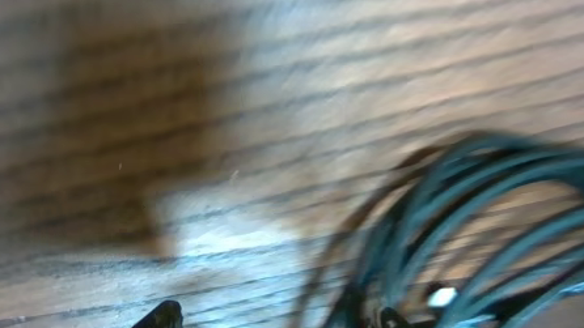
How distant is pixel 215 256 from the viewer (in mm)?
108

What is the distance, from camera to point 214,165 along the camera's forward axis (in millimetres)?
101

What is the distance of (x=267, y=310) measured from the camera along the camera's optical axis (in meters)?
0.117

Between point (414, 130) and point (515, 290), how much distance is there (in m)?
0.070

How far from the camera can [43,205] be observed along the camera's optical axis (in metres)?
0.094

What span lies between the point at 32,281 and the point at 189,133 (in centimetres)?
5.2

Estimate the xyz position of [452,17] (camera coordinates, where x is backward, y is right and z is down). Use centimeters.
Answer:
(-10.6, 3.9, -3.6)

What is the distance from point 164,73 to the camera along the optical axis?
0.092 m

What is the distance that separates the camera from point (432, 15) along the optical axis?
0.104m

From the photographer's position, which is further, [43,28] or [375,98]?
[375,98]

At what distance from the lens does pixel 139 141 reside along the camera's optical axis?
0.312 feet

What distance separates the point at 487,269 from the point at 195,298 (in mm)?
88

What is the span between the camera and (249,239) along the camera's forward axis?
0.109 meters

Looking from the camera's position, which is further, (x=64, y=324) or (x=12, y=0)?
(x=64, y=324)

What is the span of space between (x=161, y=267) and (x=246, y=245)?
22mm

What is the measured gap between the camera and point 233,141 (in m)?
0.101

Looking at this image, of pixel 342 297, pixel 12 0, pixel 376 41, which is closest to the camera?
pixel 12 0

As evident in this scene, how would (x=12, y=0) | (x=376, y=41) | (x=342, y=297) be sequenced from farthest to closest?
(x=342, y=297), (x=376, y=41), (x=12, y=0)

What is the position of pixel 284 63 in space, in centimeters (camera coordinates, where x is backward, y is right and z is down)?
(-9.9, -0.2, -2.3)

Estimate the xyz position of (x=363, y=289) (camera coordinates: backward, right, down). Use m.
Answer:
(-0.123, 0.021, 0.037)

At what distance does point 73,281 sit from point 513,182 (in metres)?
0.120

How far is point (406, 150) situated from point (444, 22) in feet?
0.108

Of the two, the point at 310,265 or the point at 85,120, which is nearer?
the point at 85,120
